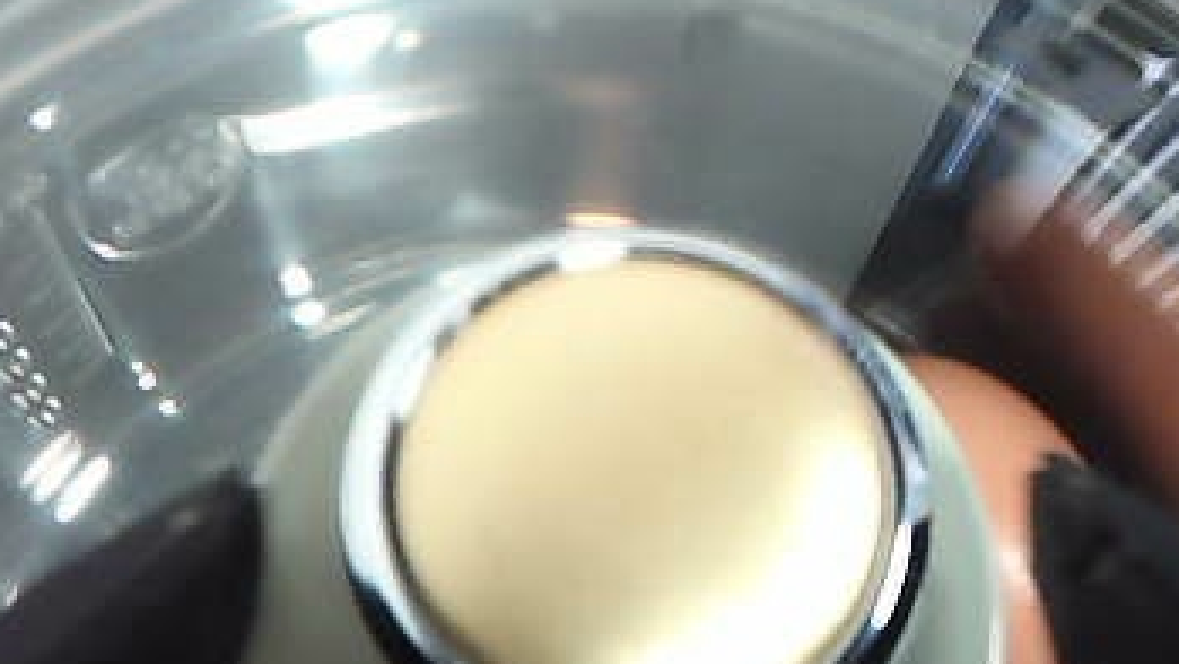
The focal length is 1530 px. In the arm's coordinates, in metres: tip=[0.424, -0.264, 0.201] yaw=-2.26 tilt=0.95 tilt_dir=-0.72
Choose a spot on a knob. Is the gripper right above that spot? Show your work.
Knob: at (645, 489)
Where the gripper would land: (644, 512)
Gap right in the picture ≈ 0.000 m
Gap up in the picture ≈ -0.004 m
Picture right, in the arm's axes = (cos(yaw), sin(yaw)) = (cos(-2.26), sin(-2.26)) = (-0.636, -0.772)
Picture up, in the arm's axes = (-sin(yaw), cos(yaw)) = (0.772, -0.636)
Move = gap right × picture right + gap up × picture up = 0.000 × (-0.636, -0.772) + (-0.004) × (0.772, -0.636) = (-0.003, 0.003) m
Target = tip + move = (0.424, -0.264) + (-0.003, 0.003) = (0.421, -0.261) m
Length of the move = √((-0.003)² + 0.003²) = 0.004 m
Lined up (within 0.02 m)? 0.004 < 0.02, so yes
